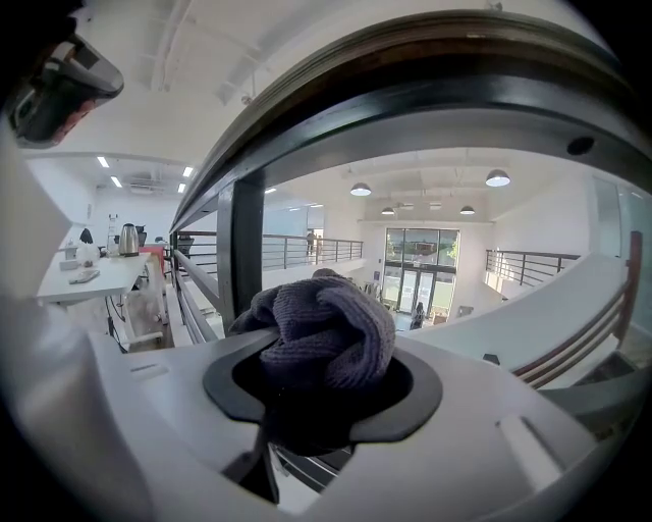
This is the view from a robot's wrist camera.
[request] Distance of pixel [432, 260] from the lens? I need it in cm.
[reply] 580.1 centimeters
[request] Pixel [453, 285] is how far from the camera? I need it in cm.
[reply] 524.1 centimeters
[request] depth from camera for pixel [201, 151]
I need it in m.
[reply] 1.897 meters
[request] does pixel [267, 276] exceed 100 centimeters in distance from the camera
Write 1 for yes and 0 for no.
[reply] 1
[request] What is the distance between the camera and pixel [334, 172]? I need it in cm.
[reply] 502.1 centimeters
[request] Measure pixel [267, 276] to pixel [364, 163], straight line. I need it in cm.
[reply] 439.1 centimeters
